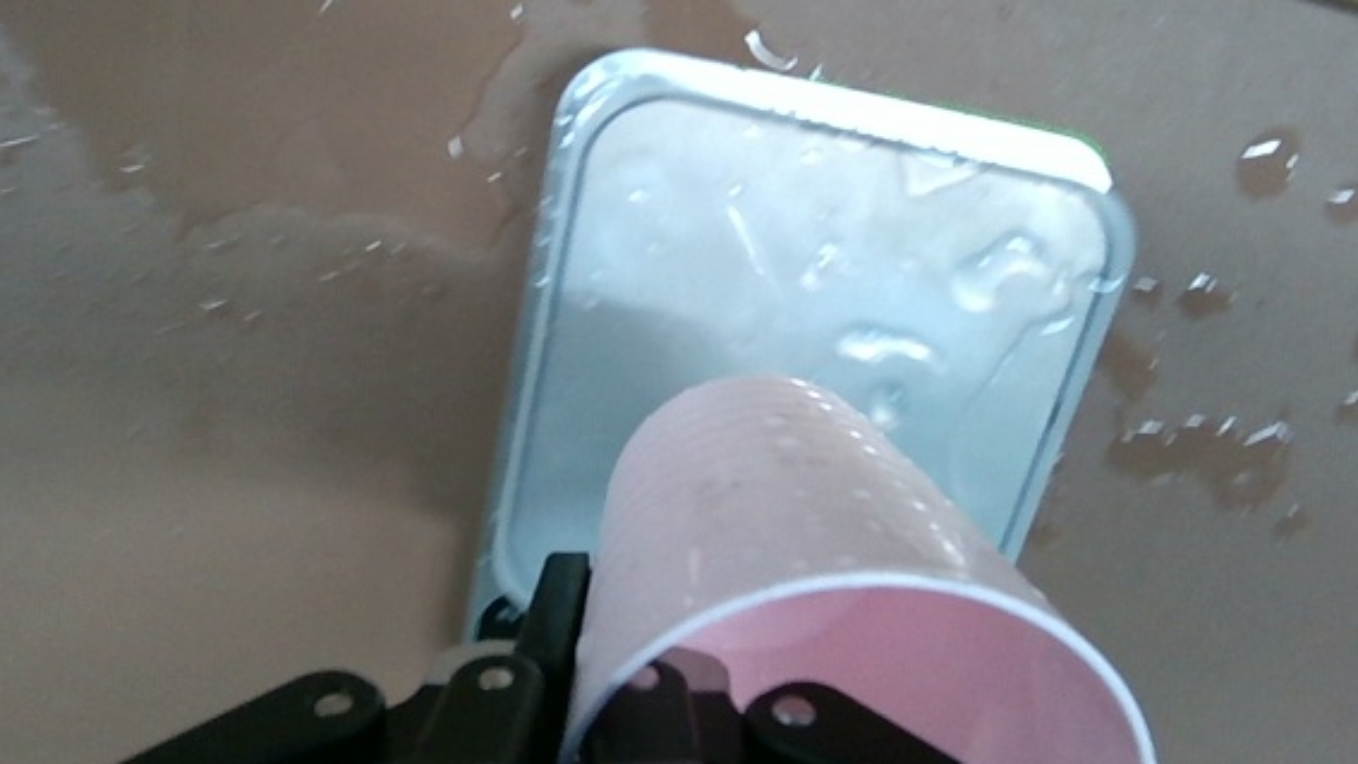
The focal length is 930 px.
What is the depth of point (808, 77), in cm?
25.0
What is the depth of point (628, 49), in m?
0.245
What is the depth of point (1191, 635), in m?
0.314
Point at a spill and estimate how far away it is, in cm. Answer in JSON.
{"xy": [1270, 161], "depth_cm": 26.5}
